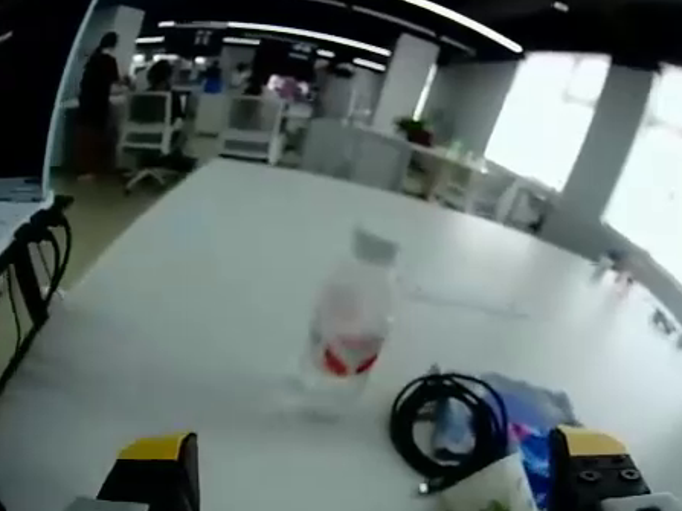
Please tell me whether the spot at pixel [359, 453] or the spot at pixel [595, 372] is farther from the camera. spot at pixel [595, 372]
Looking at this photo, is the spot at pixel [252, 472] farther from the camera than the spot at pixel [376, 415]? nope
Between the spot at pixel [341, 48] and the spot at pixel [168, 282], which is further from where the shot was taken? spot at pixel [341, 48]
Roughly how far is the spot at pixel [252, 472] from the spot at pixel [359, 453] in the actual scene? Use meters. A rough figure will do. 0.10
